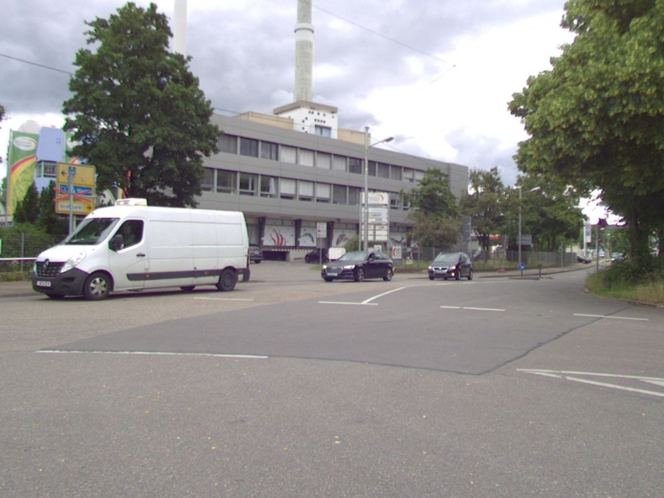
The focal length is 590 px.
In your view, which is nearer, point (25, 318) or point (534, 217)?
point (25, 318)

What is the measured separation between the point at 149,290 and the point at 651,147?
16266 millimetres

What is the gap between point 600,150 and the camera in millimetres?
16193

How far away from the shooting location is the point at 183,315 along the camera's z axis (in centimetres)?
1160

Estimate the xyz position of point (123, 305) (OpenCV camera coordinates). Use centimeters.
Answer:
(-463, 122, 1319)

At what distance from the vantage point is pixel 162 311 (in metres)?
12.1

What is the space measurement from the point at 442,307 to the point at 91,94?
1797cm

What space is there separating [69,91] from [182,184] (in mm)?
6140

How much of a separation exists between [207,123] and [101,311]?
1575cm

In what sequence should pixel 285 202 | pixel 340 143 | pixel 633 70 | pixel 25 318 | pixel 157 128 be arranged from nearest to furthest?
pixel 25 318 < pixel 633 70 < pixel 157 128 < pixel 285 202 < pixel 340 143

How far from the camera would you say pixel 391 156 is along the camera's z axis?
68842 mm

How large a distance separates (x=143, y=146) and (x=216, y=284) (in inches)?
384

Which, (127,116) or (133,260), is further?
(127,116)

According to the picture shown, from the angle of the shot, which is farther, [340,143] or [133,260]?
[340,143]

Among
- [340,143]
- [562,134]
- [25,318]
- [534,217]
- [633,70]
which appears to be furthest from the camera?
[534,217]

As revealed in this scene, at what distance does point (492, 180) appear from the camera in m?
58.7

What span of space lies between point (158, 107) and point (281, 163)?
3246 cm

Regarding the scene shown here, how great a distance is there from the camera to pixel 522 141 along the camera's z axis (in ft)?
86.9

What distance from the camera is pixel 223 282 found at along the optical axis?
57.5ft

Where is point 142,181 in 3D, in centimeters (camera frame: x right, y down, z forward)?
(-789, -274, 2445)

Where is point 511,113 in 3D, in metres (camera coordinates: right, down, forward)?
(8.67, -6.39, 28.38)

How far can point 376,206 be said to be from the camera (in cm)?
4141

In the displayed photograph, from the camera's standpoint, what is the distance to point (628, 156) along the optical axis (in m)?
19.4
